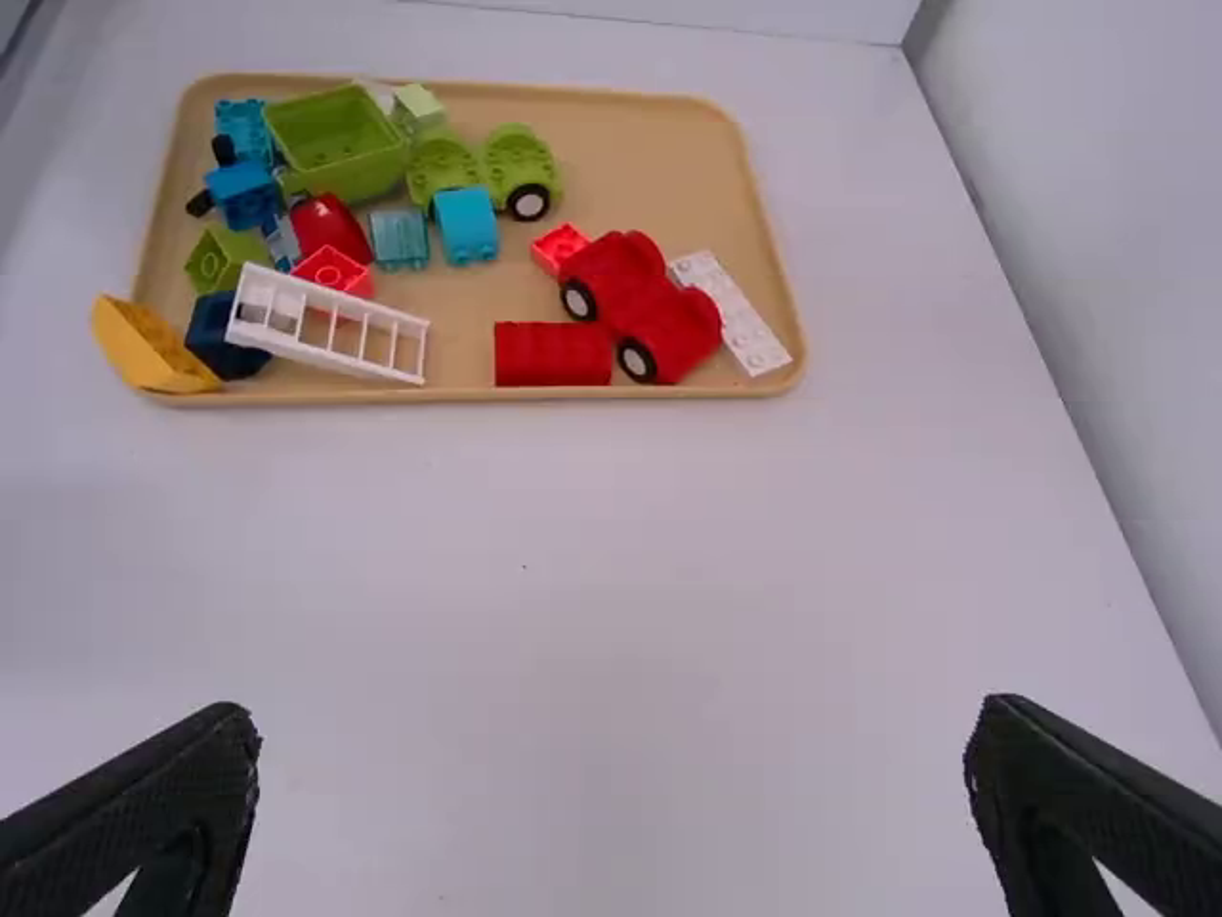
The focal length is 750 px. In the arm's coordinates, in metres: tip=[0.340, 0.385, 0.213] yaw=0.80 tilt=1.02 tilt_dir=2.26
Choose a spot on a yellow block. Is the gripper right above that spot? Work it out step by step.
Yellow block: pixel (155, 348)
Where the gripper would land: (523, 872)
Offset right in the picture ≈ -0.191 m
Offset up in the picture ≈ 0.218 m
Picture right, in the arm's axes = (cos(yaw), sin(yaw)) = (cos(0.80), sin(0.80)) = (0.697, 0.717)
Picture up, in the arm's axes = (-sin(yaw), cos(yaw)) = (-0.717, 0.697)
Move = offset right × picture right + offset up × picture up = -0.191 × (0.697, 0.717) + 0.218 × (-0.717, 0.697) = (-0.289, 0.015) m
New position = tip + move = (0.340, 0.385) + (-0.289, 0.015) = (0.051, 0.400) m
Distance to move = √((-0.289)² + 0.015²) = 0.289 m
Lined up (within 0.02 m)? 0.289 ≥ 0.02, so no
